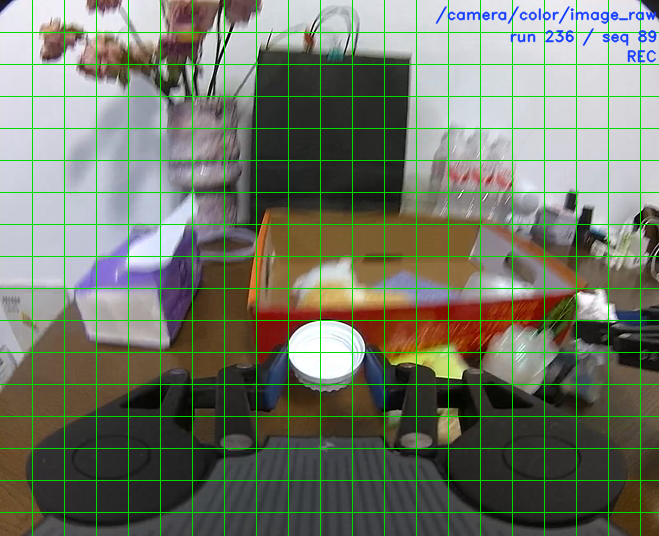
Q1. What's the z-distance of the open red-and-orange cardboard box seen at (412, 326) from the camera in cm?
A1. 21.9 cm from the camera.

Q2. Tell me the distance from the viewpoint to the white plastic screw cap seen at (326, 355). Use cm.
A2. Estimated at 14.4 cm.

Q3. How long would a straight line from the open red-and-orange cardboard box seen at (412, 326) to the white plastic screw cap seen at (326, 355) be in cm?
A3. About 9.8 cm, straight-line.

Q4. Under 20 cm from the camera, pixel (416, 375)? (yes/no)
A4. yes

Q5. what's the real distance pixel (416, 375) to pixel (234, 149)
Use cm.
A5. About 49.1 cm, straight-line.

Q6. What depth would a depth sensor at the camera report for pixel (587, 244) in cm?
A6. Approximately 60.4 cm.

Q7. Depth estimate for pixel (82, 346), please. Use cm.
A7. About 23.7 cm.

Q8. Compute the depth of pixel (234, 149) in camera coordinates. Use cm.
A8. About 47.7 cm from the camera.

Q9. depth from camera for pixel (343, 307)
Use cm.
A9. It's roughly 20.2 cm from the lens.

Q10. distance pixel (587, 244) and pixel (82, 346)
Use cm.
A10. Around 102.8 cm, point to point.

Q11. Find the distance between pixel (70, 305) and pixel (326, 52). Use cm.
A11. Around 53.7 cm.

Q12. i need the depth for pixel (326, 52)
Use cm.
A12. 41.2 cm from the camera.

